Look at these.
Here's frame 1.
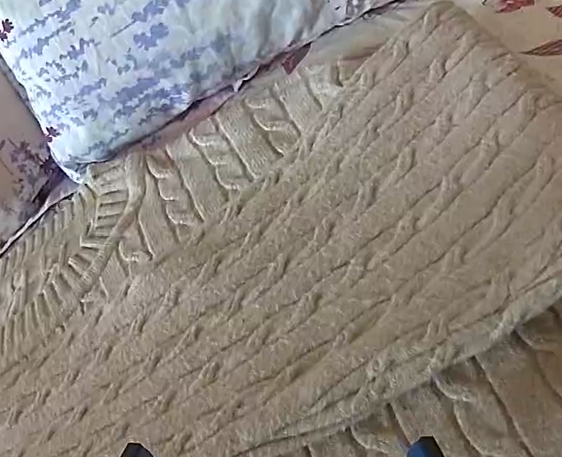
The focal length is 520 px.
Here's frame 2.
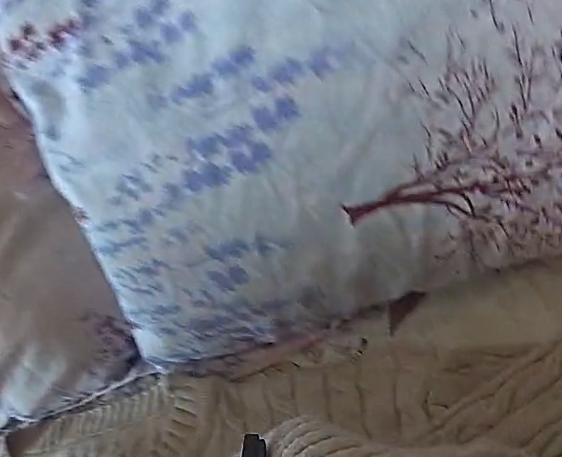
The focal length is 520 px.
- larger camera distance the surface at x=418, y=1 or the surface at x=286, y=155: surface at x=286, y=155
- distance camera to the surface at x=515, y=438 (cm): 13.6
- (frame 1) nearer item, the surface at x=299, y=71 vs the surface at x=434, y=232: surface at x=434, y=232
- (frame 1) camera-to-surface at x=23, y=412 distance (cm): 21.1
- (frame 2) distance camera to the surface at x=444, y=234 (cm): 17.8
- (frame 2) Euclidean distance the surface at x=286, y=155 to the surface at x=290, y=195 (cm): 1.5
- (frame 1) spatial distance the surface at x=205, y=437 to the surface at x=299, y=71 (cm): 17.2
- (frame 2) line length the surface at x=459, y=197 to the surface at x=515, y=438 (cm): 7.9
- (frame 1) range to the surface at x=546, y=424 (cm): 11.4
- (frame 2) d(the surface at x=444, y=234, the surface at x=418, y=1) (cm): 8.0
